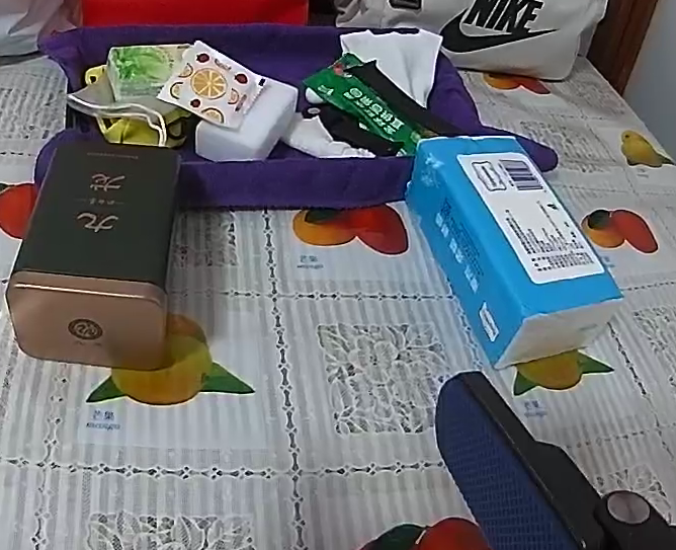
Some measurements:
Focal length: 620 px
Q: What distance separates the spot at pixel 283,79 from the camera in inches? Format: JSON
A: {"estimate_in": 21.7}
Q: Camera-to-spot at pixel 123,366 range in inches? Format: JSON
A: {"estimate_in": 12.7}
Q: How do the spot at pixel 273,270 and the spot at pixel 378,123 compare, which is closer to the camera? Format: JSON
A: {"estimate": "spot at pixel 273,270"}
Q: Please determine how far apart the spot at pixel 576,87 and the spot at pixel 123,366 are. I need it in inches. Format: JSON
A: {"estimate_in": 24.5}
